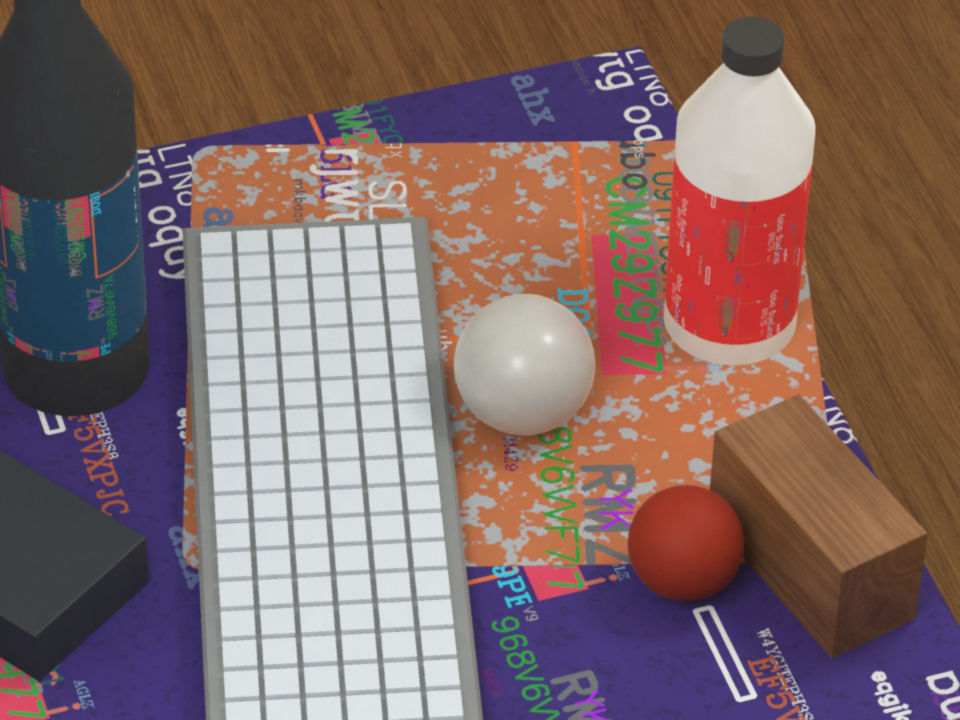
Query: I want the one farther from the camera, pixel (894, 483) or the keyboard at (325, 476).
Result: I think pixel (894, 483).
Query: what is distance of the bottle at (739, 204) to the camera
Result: The depth is 199 cm.
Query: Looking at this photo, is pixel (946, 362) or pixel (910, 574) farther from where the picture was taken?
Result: Looks like pixel (946, 362).
